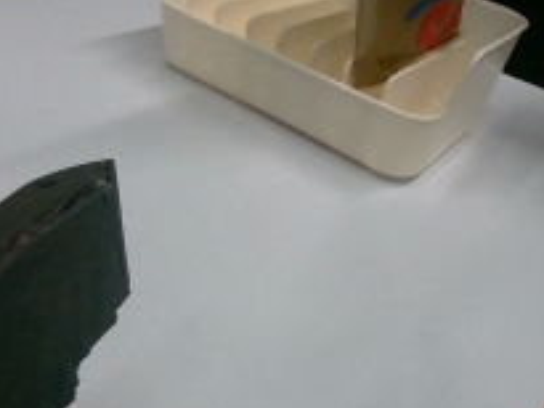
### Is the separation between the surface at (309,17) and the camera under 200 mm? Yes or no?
no

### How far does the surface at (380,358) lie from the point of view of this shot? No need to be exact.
about 243 mm

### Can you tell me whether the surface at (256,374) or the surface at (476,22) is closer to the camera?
the surface at (256,374)

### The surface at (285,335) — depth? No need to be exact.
about 248 mm

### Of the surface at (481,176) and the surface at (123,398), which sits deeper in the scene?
the surface at (481,176)

